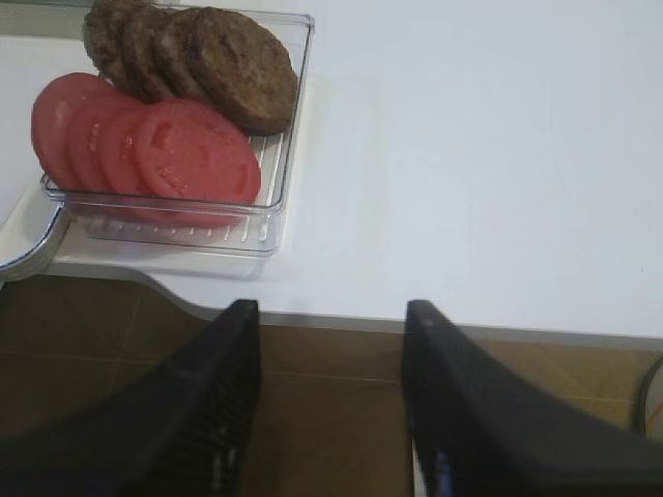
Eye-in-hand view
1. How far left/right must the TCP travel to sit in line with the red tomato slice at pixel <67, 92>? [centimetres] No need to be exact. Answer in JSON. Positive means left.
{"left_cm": 15}
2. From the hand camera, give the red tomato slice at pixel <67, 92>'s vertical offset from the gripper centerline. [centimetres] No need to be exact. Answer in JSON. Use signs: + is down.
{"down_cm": -4}
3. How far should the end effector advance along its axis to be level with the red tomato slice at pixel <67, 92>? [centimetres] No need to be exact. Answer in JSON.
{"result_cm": 20}
